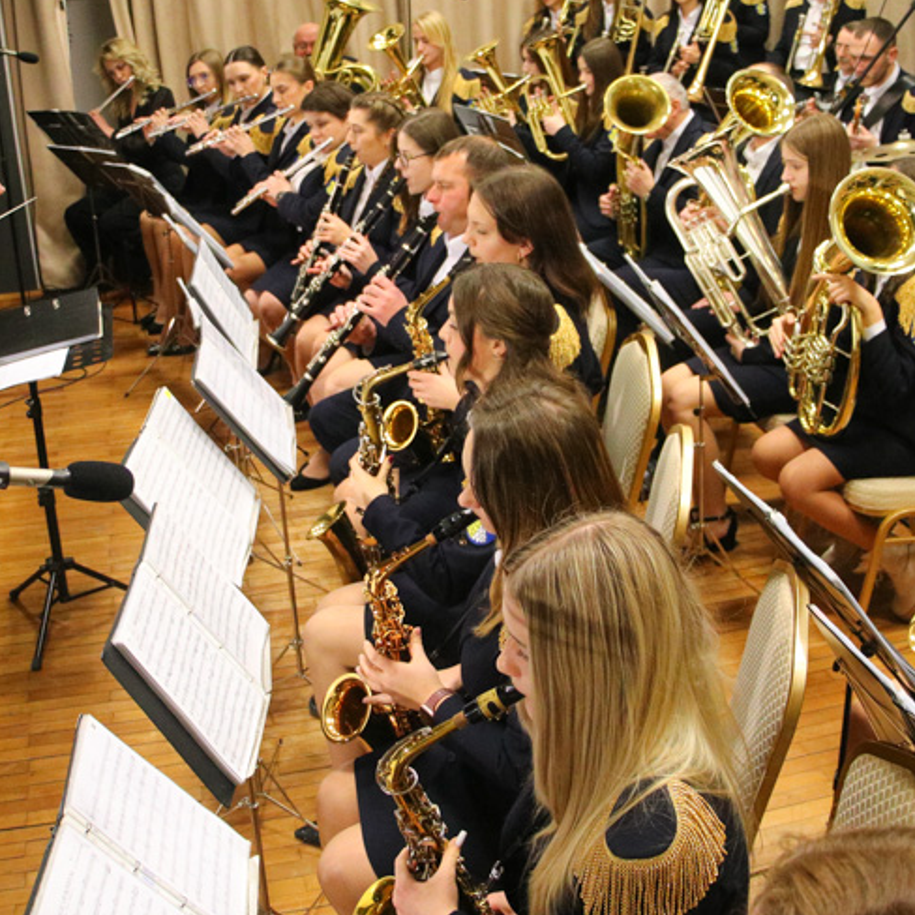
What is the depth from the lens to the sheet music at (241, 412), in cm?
297.9
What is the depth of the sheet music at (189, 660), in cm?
203.7
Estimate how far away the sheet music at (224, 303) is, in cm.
358.2
